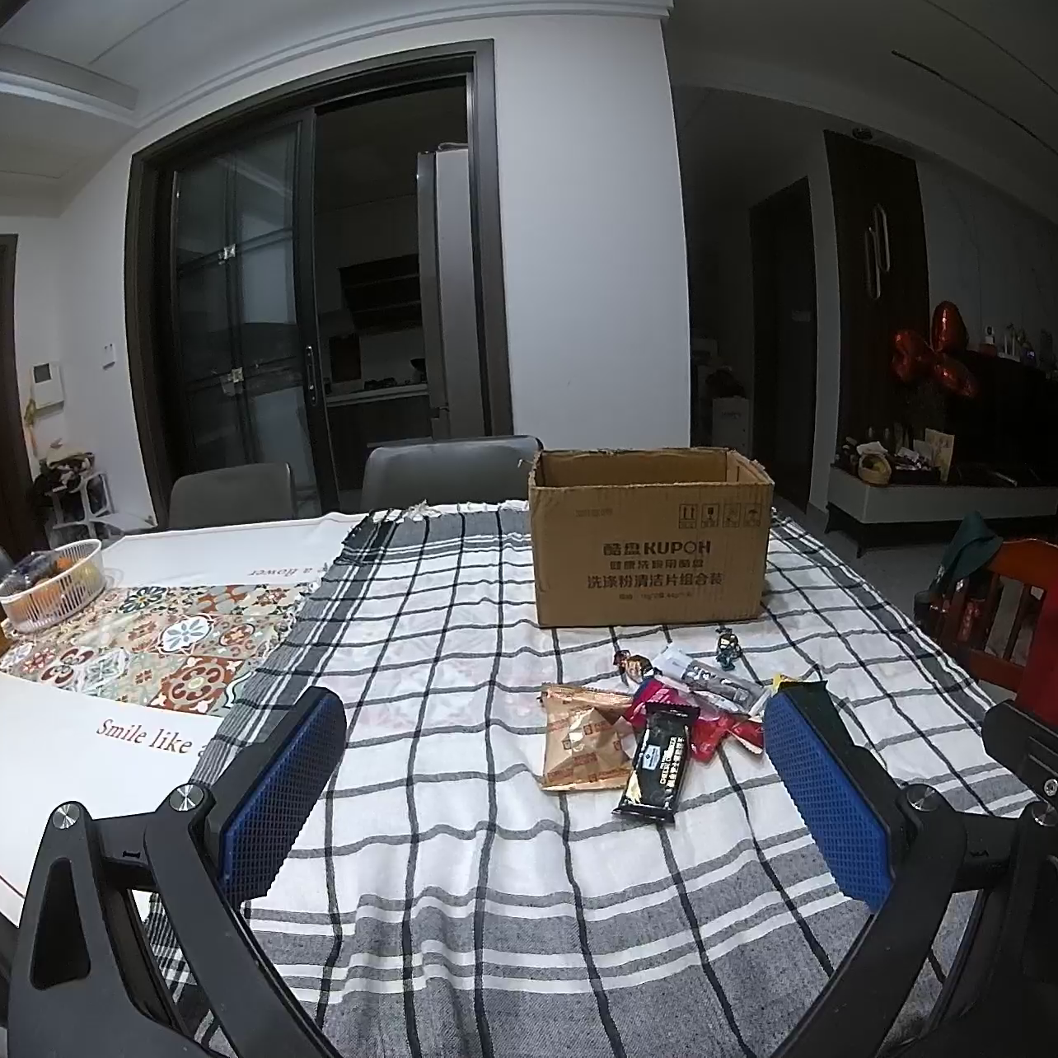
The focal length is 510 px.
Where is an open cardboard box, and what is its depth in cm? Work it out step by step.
Location: (649, 540)
Edge pixels: (530, 539), (768, 535)
Span in the image = √((768 − 530)² + (539 − 535)²) = 238 px
Real span ≈ 22.8 cm
Depth = focal length × real span / span in the image = 510 × 22.8 / 238 = 48.9 cm
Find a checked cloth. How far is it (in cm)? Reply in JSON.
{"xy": [479, 877], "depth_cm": 24.9}
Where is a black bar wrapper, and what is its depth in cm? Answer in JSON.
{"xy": [660, 762], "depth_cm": 31.2}
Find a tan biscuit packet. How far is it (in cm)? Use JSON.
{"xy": [582, 742], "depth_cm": 32.4}
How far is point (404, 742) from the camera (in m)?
0.36
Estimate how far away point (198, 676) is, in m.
0.43
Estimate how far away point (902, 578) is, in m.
1.99
